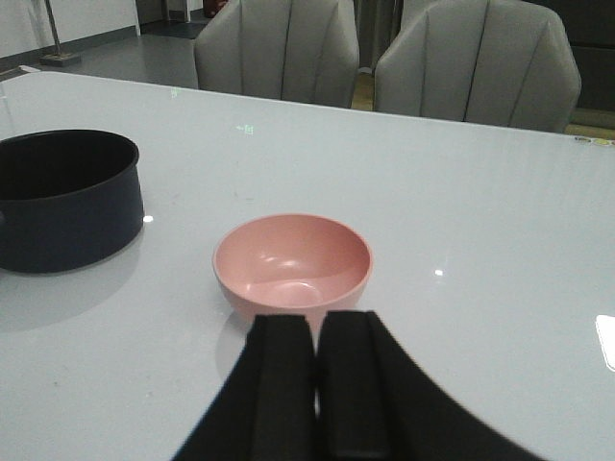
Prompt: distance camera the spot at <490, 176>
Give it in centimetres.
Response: It's roughly 67.6 centimetres from the lens.

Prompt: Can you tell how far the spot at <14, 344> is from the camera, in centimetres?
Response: Roughly 38.3 centimetres.

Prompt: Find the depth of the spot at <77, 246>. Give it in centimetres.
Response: The spot at <77, 246> sits about 45.3 centimetres away.

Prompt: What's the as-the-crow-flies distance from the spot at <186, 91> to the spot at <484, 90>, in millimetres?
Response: About 745 millimetres.

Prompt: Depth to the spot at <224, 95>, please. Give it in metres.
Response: Roughly 0.967 metres from the viewpoint.

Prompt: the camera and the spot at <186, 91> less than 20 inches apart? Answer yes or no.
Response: No

